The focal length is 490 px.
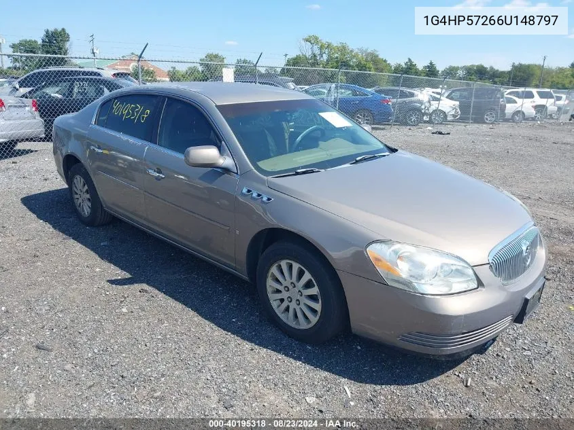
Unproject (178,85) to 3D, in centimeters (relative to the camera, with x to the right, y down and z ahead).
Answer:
(-102, -121, 457)

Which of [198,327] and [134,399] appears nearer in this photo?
[134,399]

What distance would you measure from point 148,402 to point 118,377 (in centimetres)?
33

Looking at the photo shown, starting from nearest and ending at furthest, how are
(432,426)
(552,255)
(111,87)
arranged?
(432,426) < (552,255) < (111,87)

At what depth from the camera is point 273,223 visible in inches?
130

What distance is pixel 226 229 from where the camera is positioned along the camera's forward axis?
12.1 feet

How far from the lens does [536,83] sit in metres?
55.1

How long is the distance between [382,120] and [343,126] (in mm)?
13012

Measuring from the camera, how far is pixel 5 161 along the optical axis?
9.08m

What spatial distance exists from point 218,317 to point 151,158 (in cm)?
154

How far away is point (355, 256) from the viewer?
2.91 m

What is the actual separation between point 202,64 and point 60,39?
2817cm

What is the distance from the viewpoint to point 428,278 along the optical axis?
276 centimetres

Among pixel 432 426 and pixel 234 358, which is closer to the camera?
pixel 432 426

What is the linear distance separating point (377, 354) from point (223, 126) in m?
2.06

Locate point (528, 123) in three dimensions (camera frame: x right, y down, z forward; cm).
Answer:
(1102, -416, 2227)

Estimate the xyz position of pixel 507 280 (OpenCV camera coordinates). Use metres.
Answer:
(1.34, 0.40, 2.96)

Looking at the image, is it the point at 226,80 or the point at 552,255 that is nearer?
the point at 552,255

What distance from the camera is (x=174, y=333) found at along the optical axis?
3.47 meters

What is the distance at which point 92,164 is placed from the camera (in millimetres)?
5038

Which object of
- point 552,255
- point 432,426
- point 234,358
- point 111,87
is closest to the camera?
point 432,426

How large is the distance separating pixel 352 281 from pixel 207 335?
117 cm

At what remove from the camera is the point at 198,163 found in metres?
3.55
